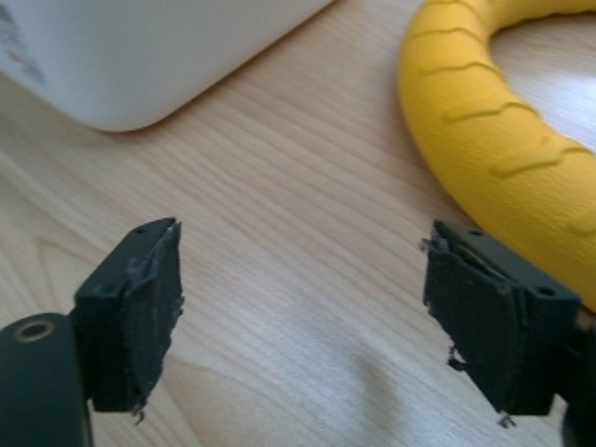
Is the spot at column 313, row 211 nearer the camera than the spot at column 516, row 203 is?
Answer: nope
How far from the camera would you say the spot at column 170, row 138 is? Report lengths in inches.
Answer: 7.6 inches
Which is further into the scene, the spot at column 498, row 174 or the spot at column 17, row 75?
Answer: the spot at column 17, row 75
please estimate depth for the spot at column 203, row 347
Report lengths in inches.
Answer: 5.3 inches
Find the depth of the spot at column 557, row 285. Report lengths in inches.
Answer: 2.8 inches
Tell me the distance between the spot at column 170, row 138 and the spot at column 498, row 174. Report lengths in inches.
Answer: 5.6 inches
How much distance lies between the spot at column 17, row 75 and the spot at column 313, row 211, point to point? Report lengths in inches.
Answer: 6.3 inches
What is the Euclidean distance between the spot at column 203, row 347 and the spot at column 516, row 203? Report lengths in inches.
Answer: 4.5 inches
